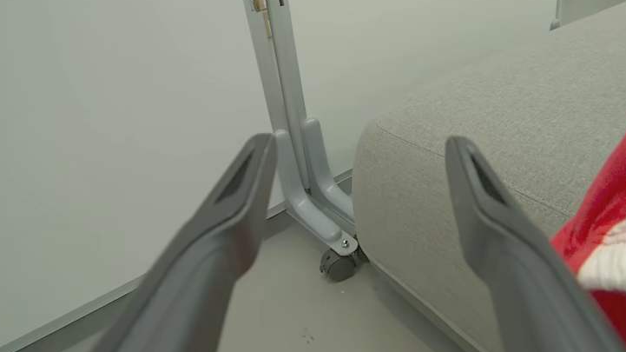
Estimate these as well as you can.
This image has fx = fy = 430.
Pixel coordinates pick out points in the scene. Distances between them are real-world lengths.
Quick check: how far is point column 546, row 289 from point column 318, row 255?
About 805 millimetres, straight-line.
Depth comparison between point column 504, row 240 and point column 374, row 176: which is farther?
Point column 374, row 176, it's more distant.
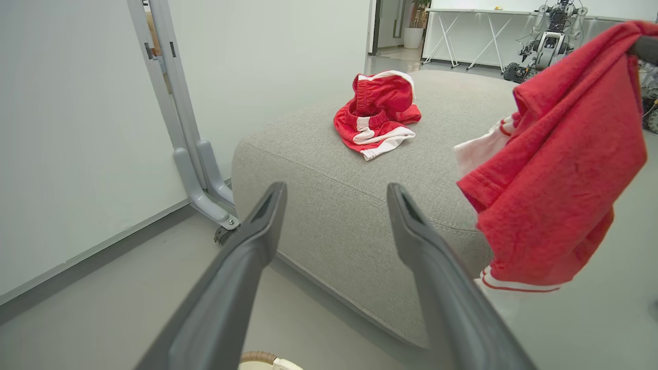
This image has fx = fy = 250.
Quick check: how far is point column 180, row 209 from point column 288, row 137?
About 553 millimetres, straight-line.
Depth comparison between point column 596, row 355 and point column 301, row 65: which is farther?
Point column 301, row 65, it's more distant.
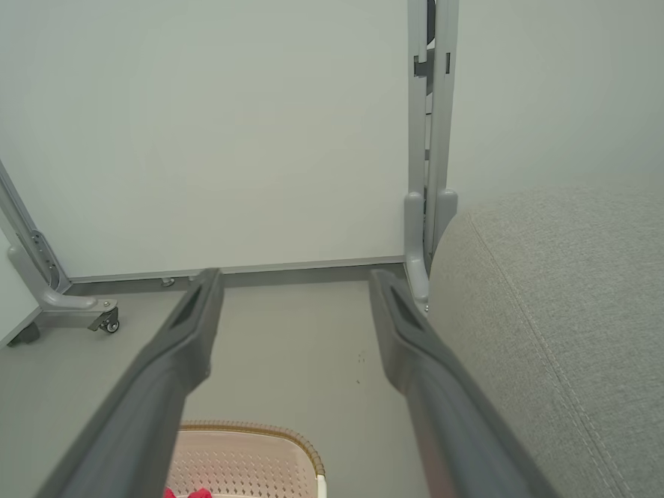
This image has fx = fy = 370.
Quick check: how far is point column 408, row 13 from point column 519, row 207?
About 408 millimetres, straight-line.
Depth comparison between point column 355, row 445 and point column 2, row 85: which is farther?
Point column 2, row 85, it's more distant.
